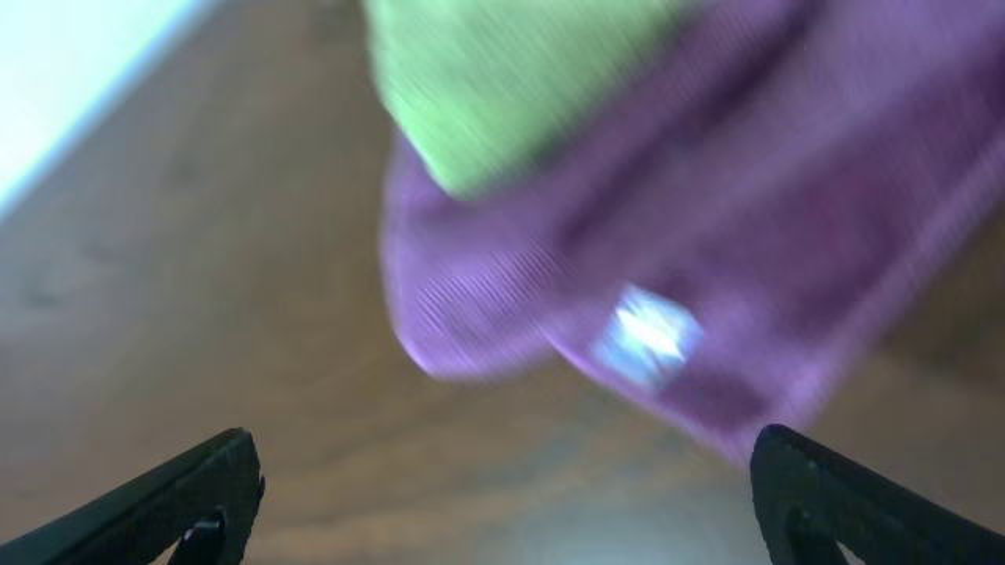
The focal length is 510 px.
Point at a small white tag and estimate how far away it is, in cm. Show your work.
Pixel: (650, 338)
Edge pixels: (611, 319), (686, 360)
Size in pixels = sqrt((686 - 611)^2 + (360 - 319)^2) = 85 px
Physical size: about 2.7 cm
Depth = focal length * physical size / size in pixels = 510 * 2.7 / 85 = 16.2 cm
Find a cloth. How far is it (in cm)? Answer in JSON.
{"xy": [770, 190], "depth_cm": 14.6}
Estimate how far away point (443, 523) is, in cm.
20.1
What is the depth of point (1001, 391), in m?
0.130
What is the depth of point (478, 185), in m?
0.178
